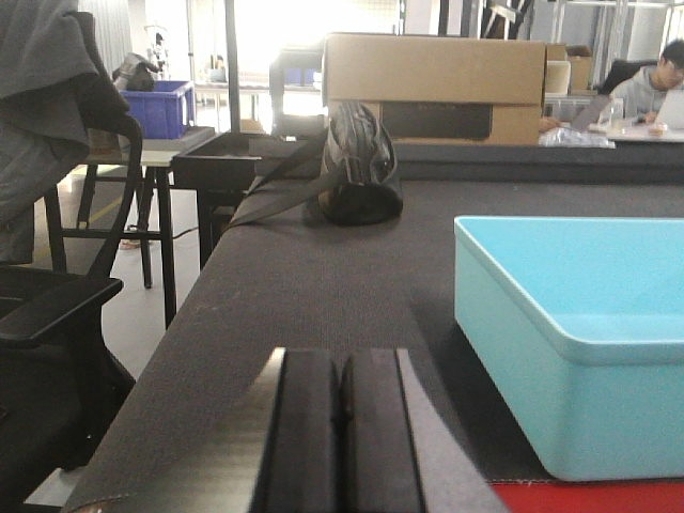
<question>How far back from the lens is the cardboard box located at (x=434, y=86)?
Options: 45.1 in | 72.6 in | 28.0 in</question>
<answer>45.1 in</answer>
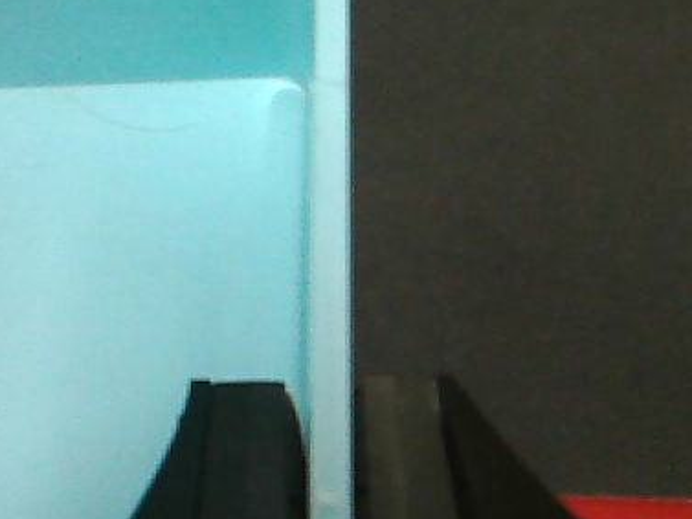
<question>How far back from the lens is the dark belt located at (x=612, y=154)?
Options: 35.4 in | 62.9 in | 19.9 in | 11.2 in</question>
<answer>19.9 in</answer>
